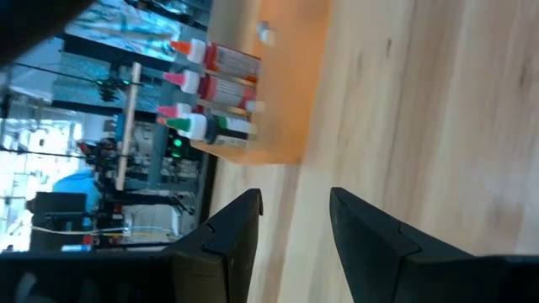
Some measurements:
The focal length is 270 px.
Question: How much do the fingers need to go left or right to get in line with the white cap at <195, 57>? Measure in m.
Answer: 0.103 metres to the left

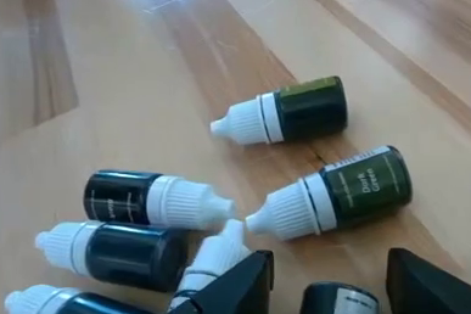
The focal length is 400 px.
Question: How much do the fingers need to go left or right to get in line with the dark bottle at <129, 256>? Measure in m.
Answer: 0.054 metres to the left

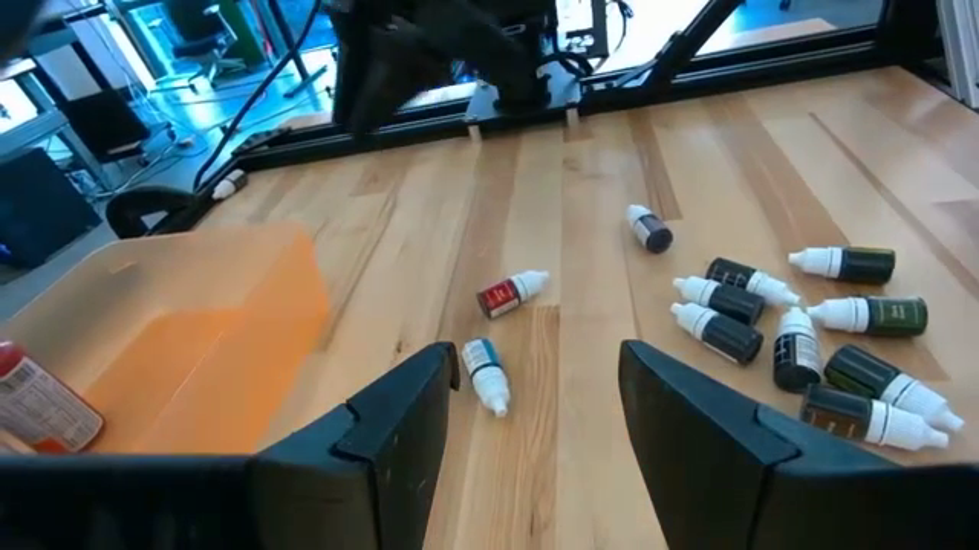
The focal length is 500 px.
Question: How much do the fingers need to go left or right to get in line with the red bottle at <49, 417>? Measure in m.
Answer: 0.269 metres to the left

